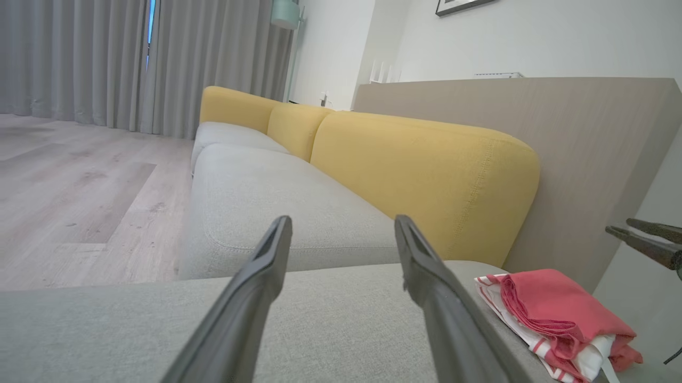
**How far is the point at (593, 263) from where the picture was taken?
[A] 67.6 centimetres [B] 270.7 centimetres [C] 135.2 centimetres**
[A] 67.6 centimetres

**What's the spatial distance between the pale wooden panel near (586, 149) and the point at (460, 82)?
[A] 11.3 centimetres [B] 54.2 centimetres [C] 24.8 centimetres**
[B] 54.2 centimetres

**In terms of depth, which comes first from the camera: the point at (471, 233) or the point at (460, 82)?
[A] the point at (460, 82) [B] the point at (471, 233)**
[B] the point at (471, 233)

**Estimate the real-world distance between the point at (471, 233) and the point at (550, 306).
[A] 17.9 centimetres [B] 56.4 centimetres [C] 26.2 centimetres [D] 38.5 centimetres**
[D] 38.5 centimetres

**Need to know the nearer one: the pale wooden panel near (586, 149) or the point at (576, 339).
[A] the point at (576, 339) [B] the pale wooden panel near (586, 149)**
[A] the point at (576, 339)

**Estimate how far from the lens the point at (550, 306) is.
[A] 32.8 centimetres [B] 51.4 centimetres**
[A] 32.8 centimetres

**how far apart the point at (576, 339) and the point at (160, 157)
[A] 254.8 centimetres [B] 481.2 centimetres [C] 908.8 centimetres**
[A] 254.8 centimetres

